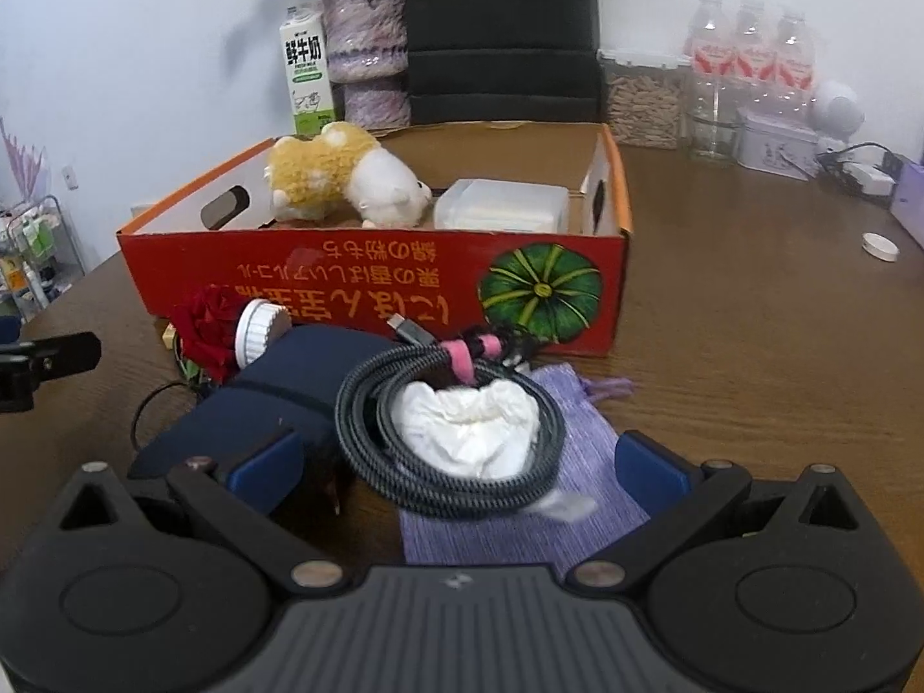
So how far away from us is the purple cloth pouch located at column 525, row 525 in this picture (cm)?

approximately 16.8 cm

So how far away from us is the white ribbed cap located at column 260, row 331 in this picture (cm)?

approximately 23.3 cm

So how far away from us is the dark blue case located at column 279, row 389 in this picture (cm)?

approximately 18.6 cm

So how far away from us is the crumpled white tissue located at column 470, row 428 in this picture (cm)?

approximately 17.7 cm

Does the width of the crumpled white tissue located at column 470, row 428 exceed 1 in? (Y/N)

Y

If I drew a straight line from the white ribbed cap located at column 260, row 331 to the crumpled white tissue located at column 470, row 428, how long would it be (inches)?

approximately 4.9 in

